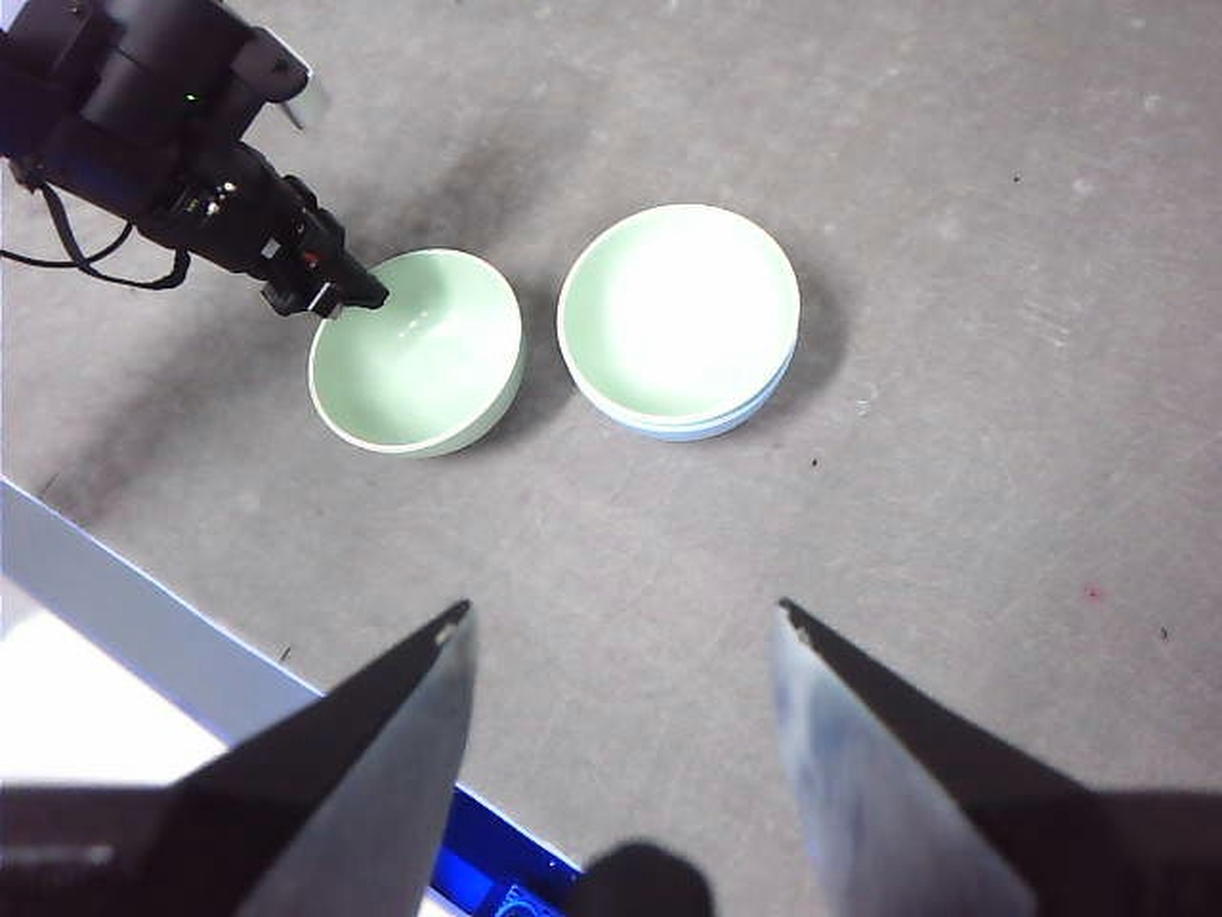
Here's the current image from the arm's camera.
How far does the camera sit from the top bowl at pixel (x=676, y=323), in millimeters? About 549 millimeters from the camera.
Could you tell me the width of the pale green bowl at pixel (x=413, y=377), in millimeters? Around 134 millimeters across.
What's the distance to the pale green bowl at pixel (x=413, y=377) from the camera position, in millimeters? It's 558 millimeters away.
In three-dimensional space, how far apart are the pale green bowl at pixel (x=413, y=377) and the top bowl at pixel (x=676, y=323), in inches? I get 6.8 inches.
